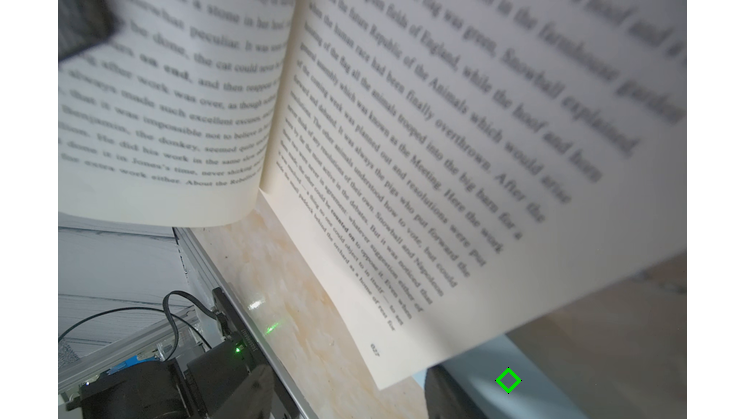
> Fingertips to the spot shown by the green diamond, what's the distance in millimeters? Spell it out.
fifty-four millimetres
